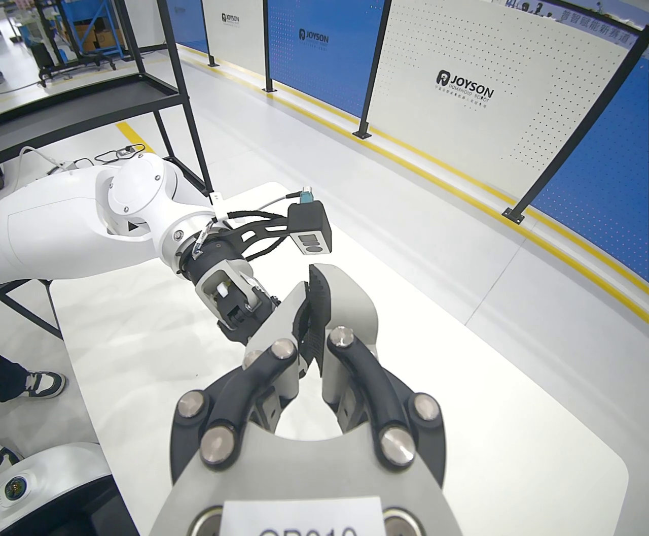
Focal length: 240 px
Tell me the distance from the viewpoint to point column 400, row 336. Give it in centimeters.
45

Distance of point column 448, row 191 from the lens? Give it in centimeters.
165

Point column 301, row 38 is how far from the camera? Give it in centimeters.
183

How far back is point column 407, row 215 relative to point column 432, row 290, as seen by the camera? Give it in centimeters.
29

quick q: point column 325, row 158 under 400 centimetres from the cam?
yep

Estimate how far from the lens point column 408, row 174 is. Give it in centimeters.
172

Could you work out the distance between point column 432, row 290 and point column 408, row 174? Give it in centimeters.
94

